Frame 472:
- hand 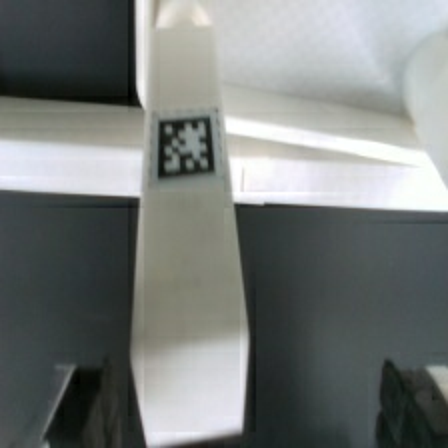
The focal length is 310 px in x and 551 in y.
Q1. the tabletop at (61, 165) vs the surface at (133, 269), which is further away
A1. surface at (133, 269)

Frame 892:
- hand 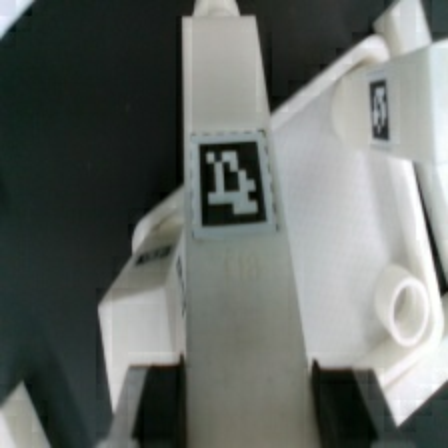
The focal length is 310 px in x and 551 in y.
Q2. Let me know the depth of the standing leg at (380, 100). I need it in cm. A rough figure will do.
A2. 19

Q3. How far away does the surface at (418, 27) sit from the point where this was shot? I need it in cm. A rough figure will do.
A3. 23

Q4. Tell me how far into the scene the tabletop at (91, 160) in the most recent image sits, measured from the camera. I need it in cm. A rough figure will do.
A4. 27

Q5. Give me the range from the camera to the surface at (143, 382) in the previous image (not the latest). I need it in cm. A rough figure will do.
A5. 9

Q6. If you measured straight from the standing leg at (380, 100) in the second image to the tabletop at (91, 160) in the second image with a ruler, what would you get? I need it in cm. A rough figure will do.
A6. 22

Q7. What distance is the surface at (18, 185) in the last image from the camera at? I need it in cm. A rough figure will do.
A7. 27

